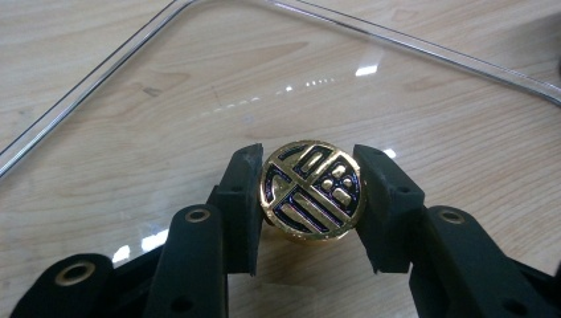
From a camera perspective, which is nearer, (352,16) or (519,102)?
(519,102)

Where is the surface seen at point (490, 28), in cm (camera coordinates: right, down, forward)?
(13.6, -8.5, 18.5)

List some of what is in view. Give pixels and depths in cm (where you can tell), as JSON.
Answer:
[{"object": "clear square lid", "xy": [424, 85]}, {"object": "wooden table", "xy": [80, 40], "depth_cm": 17.4}]

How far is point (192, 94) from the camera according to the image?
0.153m

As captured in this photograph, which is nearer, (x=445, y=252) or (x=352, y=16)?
(x=445, y=252)

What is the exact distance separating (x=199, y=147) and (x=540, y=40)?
218mm

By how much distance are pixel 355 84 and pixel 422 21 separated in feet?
0.254

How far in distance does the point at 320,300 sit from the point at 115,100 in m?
0.139

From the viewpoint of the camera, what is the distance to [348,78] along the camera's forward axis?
0.527ft

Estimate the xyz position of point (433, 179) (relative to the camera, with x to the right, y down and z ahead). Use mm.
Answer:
(69, 9, 130)

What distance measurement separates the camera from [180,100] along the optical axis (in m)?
0.151

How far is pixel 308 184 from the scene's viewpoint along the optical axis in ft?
0.265

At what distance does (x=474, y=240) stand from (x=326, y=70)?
12.3 centimetres

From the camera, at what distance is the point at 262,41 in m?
0.175

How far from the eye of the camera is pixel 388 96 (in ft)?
0.506

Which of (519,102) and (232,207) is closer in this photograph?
(232,207)

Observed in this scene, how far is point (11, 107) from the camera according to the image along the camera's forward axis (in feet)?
0.483

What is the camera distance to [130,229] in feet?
0.383
